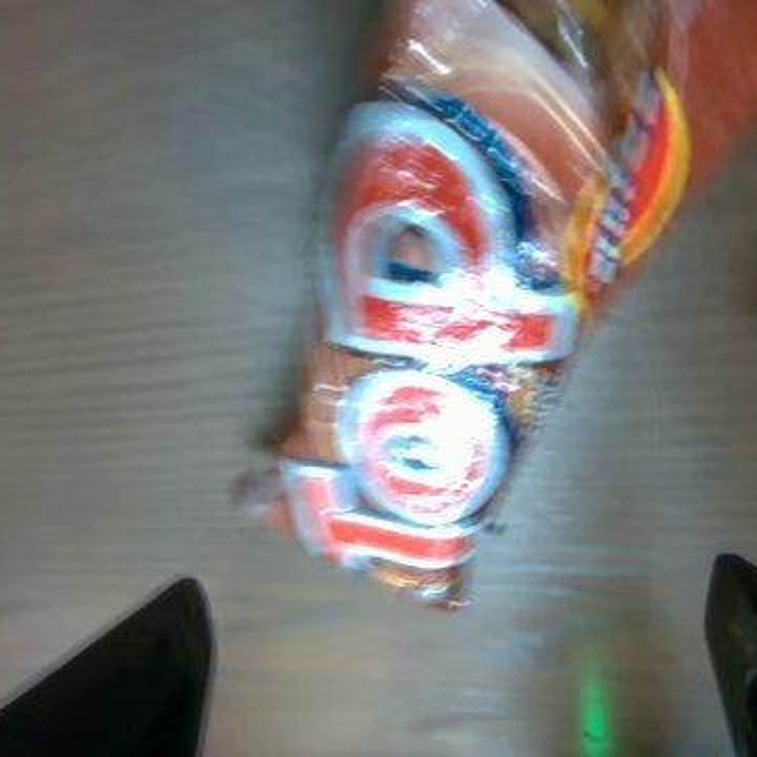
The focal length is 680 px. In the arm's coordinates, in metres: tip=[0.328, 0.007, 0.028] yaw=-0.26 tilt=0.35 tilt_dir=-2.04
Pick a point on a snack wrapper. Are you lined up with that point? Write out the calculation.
Snack wrapper: at (556, 112)
Going straight down, the gripper lands at: (458, 404)
Gap right in the picture ≈ 0.010 m
Gap up in the picture ≈ 0.062 m
Picture right, in the arm's axes = (cos(yaw), sin(yaw)) = (cos(-0.26), sin(-0.26)) = (0.966, -0.257)
Picture up, in the arm's axes = (-sin(yaw), cos(yaw)) = (0.257, 0.966)
Move = gap right × picture right + gap up × picture up = 0.010 × (0.966, -0.257) + 0.062 × (0.257, 0.966) = (0.026, 0.057) m
New position = tip + move = (0.328, 0.007) + (0.026, 0.057) = (0.354, 0.064) m
Length of the move = √(0.026² + 0.057²) = 0.063 m
Lined up (within 0.02 m)? 0.063 ≥ 0.02, so no
